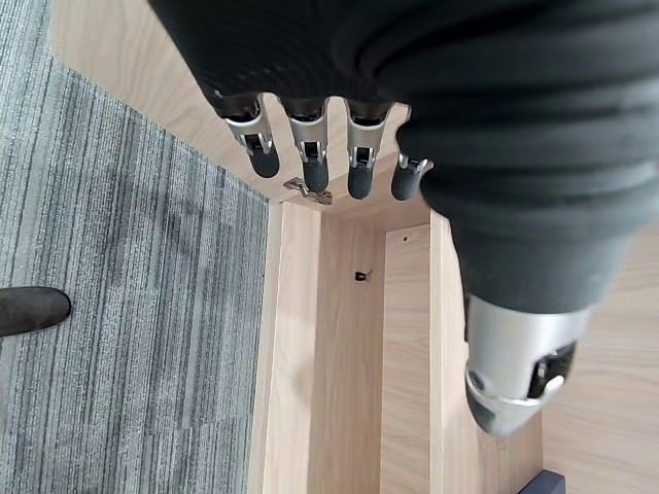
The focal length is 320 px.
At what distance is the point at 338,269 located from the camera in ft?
2.507

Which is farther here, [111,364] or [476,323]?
[111,364]

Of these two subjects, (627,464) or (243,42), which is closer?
(243,42)

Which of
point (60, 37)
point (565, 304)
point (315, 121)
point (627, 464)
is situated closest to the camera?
point (565, 304)

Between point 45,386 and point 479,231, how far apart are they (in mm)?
636

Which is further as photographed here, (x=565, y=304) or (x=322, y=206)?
(x=322, y=206)

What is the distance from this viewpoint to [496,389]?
0.265 feet

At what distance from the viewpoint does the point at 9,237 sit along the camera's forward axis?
456mm

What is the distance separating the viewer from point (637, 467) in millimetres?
483

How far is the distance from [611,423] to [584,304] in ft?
2.130

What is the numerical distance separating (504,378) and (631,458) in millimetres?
645

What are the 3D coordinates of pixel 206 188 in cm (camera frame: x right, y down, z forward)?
(-25.7, -15.1, 63.9)

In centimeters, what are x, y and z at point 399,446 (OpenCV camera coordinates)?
(15.0, 43.5, 77.5)

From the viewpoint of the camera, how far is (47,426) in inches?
18.41

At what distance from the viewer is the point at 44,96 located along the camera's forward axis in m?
0.491

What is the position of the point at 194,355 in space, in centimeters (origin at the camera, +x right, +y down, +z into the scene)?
(-26.7, 17.0, 60.5)

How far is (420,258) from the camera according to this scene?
0.780 m

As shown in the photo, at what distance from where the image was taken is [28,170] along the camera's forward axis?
47.4cm

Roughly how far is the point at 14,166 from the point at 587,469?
1.007m

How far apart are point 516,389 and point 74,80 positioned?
713mm

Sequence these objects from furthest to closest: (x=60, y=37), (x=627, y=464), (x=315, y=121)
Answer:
1. (x=627, y=464)
2. (x=60, y=37)
3. (x=315, y=121)

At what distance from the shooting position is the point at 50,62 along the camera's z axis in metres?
0.497

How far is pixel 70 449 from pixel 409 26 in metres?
0.674
